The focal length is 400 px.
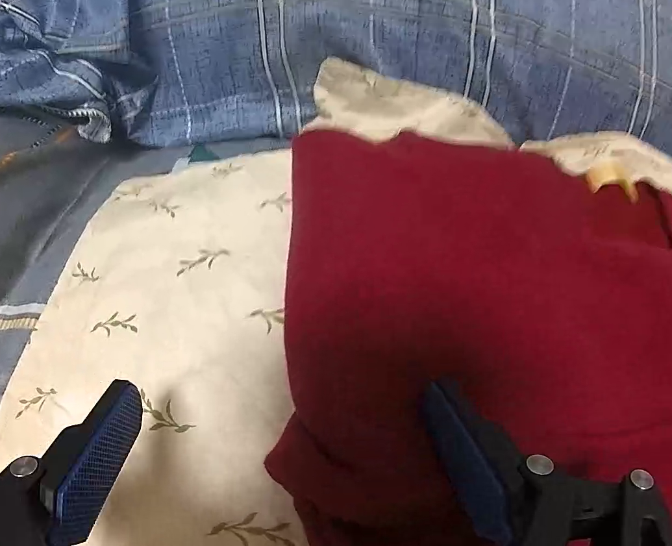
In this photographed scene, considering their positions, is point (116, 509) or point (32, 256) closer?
point (116, 509)

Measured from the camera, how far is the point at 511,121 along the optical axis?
260 mm

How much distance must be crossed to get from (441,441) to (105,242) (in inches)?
7.41

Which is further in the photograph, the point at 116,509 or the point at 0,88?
the point at 0,88

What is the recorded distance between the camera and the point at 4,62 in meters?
0.169

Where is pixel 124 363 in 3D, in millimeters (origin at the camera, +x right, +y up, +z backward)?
(-81, -36, -137)

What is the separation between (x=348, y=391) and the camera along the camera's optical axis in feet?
0.370

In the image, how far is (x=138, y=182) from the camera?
23.6 cm

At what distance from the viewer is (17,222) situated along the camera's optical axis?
181mm

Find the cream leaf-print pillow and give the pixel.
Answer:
(179, 285)

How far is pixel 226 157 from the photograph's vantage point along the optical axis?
0.268 metres

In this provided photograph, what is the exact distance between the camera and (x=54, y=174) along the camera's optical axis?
209 millimetres

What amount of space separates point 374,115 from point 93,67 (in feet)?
0.661

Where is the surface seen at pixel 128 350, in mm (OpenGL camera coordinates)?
(-81, -31, -141)

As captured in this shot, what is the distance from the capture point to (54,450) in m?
0.066

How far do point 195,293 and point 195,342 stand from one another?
0.024 meters

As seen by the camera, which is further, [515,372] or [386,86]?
[386,86]

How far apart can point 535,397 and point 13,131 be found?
30.8 centimetres
